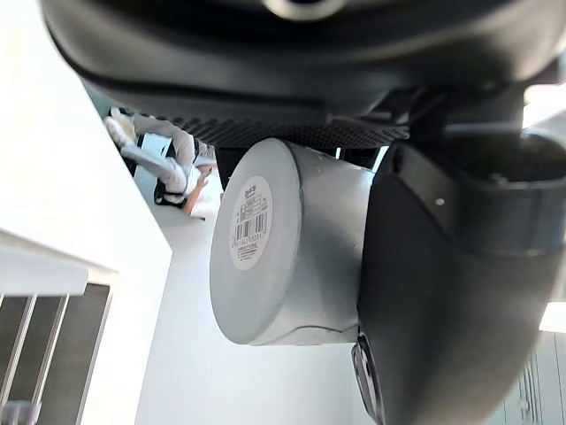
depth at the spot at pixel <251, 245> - 79 mm.
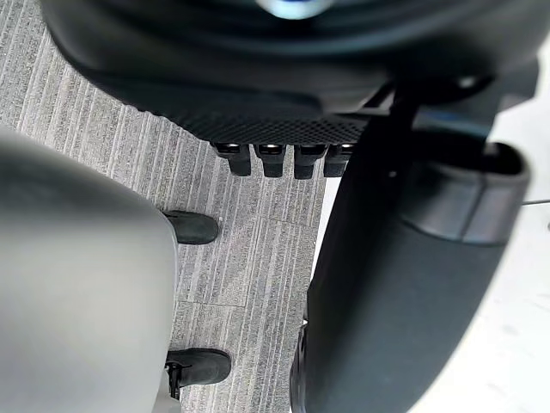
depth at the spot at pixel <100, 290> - 132 mm.
